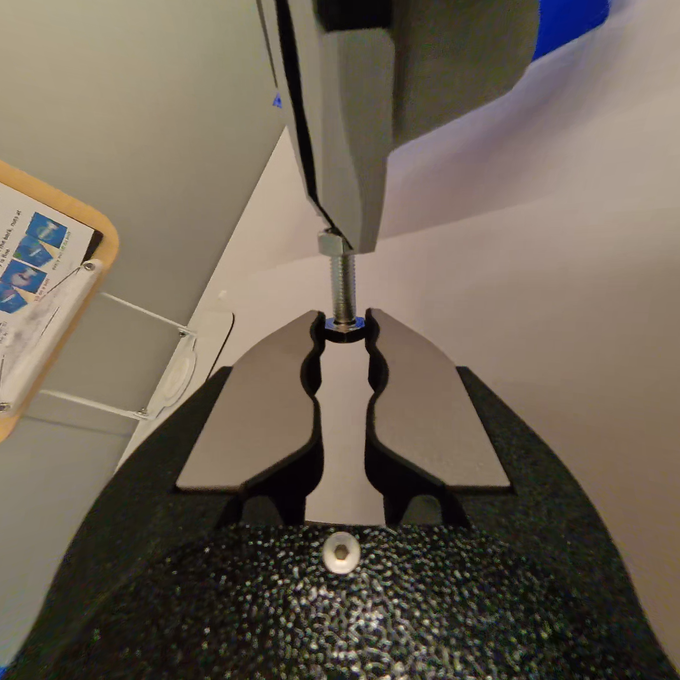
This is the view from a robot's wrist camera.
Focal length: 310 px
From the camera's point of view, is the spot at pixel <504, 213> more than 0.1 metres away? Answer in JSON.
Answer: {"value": true}
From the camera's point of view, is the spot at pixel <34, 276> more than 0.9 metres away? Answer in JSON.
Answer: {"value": false}
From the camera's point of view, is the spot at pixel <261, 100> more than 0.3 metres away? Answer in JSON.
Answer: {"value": true}
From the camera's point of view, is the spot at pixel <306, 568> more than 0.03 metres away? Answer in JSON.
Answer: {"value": true}
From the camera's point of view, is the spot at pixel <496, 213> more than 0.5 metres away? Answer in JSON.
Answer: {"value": false}
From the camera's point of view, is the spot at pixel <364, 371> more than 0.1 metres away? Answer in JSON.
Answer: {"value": true}
